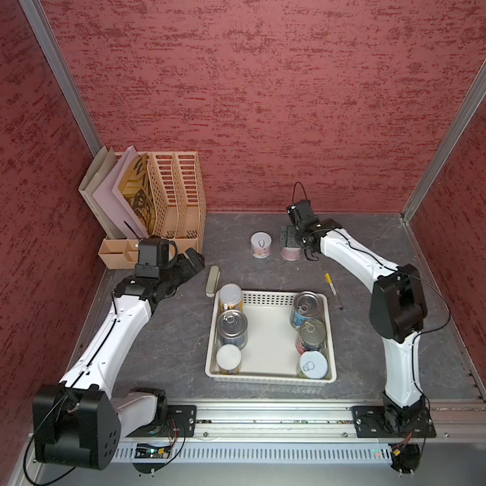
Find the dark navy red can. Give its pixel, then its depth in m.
(313, 336), 0.798 m
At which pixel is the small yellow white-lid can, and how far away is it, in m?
(228, 357), 0.786 m
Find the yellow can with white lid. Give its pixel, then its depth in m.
(230, 298), 0.827 m
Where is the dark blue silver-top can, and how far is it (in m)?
(231, 323), 0.815 m
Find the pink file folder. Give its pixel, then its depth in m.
(114, 211), 0.958 m
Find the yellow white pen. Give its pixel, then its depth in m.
(328, 277), 1.028 m
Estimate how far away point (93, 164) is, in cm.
95.3
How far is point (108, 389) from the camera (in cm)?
43.4
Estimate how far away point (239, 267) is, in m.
1.059
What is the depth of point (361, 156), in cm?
105.4
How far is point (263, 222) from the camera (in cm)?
120.9
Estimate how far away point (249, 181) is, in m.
1.147
